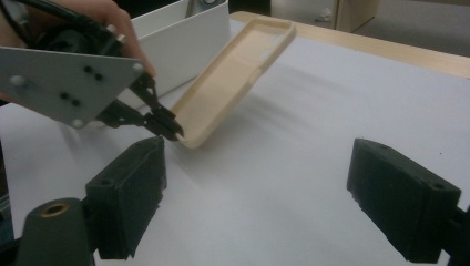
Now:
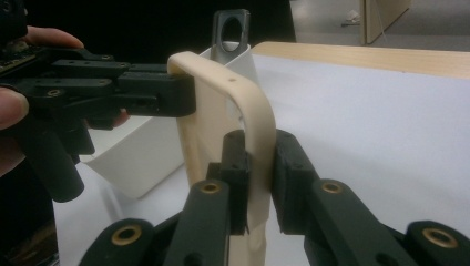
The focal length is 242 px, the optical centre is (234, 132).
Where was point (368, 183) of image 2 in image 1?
[311, 126]
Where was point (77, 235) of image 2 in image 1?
[28, 157]
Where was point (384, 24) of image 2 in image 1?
[351, 26]
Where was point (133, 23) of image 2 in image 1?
out of view
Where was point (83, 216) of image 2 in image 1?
[36, 142]
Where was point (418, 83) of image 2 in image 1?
[364, 59]
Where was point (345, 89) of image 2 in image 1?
[306, 56]
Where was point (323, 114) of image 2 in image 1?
[283, 74]
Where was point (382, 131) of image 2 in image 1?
[330, 90]
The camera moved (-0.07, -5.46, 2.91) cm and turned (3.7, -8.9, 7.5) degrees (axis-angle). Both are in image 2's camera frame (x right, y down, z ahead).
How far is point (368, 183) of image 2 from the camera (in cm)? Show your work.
Match in image 1: (311, 126)
Lens distortion: small
Corrected for the turn = (311, 126) rotated by (-3.7, 8.9, -7.5) degrees = (354, 129)
Parallax in y = 129 - 183 = -54 px
Pixels from centre = 129 - 132 = -3 px
Depth = (focal length * move down - pixels from centre * move ahead) / parallax = (242 * (-5.46) - (-3) * 2.91) / (-54) = (-1321.32 - (-8.73)) / (-54) = -1312.59 / (-54) = 24.3 cm
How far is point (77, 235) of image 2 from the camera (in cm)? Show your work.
Match in image 1: (28, 157)
Lens distortion: small
Corrected for the turn = (28, 157) rotated by (-3.7, 8.9, -7.5) degrees = (89, 191)
Parallax in y = 191 - 235 = -44 px
Pixels from centre = 191 - 132 = 59 px
Depth = (focal length * move down - pixels from centre * move ahead) / parallax = (242 * (-5.46) - 59 * 2.91) / (-44) = (-1321.32 - 171.69) / (-44) = -1493.01 / (-44) = 33.9 cm
